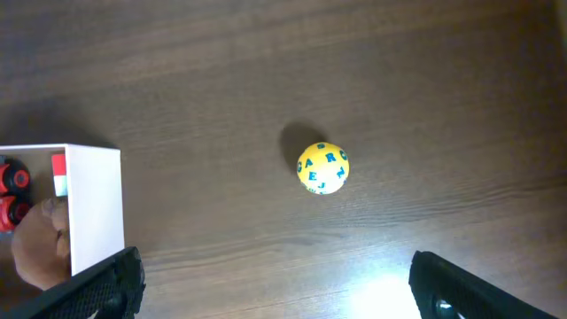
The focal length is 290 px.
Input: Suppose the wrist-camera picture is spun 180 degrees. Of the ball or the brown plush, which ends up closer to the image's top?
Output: the brown plush
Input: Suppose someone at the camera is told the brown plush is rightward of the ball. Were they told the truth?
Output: no
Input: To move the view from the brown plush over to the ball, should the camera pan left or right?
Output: right
